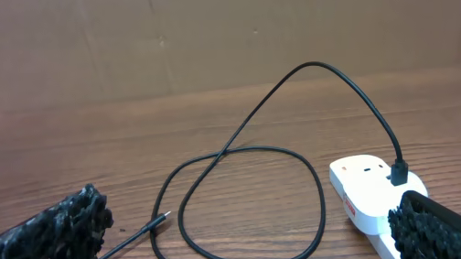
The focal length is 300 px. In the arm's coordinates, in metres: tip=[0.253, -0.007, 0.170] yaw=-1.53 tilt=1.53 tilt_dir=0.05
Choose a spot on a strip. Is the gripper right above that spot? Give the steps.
Strip: at (360, 184)
Going straight down, the gripper lands: below the picture
Gap right in the picture: about 0.083 m
Gap up in the picture: about 0.139 m
Picture right, in the arm's axes = (cos(yaw), sin(yaw)) = (cos(-1.53), sin(-1.53)) = (0.041, -0.999)
Picture up, in the arm's axes = (-sin(yaw), cos(yaw)) = (0.999, 0.041)
Move = gap right * picture right + gap up * picture up = 0.083 * (0.041, -0.999) + 0.139 * (0.999, 0.041) = (0.142, -0.077) m
Goal = tip + move = (0.253, -0.007) + (0.142, -0.077) = (0.395, -0.084) m
Distance to move = sqrt(0.142^2 + (-0.077)^2) = 0.162 m
Lined up (within 0.02 m)? 0.162 >= 0.02, so no
